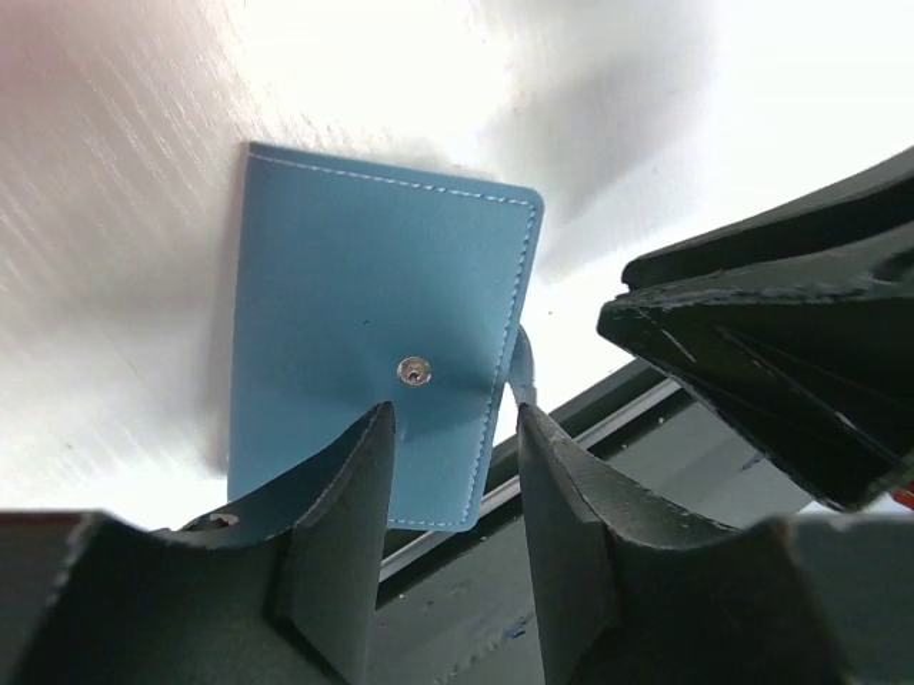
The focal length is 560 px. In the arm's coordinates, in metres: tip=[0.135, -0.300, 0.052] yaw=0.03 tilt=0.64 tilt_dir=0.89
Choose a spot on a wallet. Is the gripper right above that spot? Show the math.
Wallet: at (386, 274)
Going straight down, the gripper lands at: (415, 371)
Error right in the picture ≈ -0.007 m
Error up in the picture ≈ 0.030 m
Picture right, in the arm's axes = (cos(yaw), sin(yaw)) = (cos(0.03), sin(0.03)) = (1.000, 0.030)
Picture up, in the arm's axes = (-sin(yaw), cos(yaw)) = (-0.030, 1.000)
Move = error right × picture right + error up × picture up = -0.007 × (1.000, 0.030) + 0.030 × (-0.030, 1.000) = (-0.008, 0.030) m
New position = tip + move = (0.135, -0.300) + (-0.008, 0.030) = (0.127, -0.270) m
Length of the move = √((-0.008)² + 0.030²) = 0.031 m
Lined up (within 0.02 m)? 0.031 ≥ 0.02, so no
